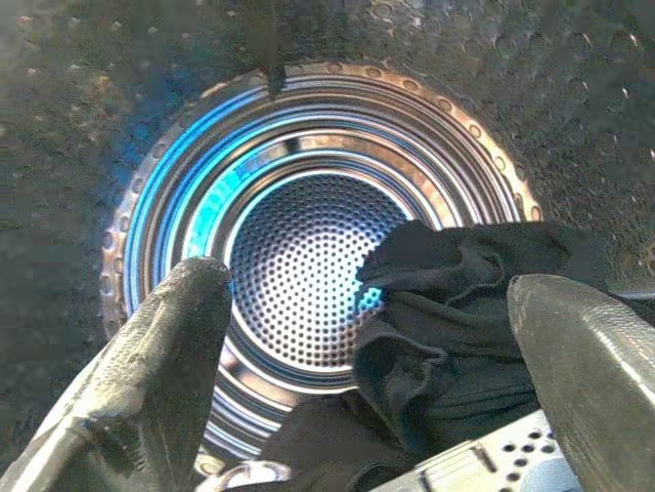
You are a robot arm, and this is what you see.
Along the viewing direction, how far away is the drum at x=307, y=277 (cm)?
66.4 cm.
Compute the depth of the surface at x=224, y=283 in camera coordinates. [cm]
9.1 cm.
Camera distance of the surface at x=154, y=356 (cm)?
6.1 cm.
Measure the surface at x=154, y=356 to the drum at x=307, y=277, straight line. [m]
0.604 m.
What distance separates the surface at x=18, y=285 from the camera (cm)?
41.8 cm.
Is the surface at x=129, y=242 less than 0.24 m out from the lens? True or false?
False.
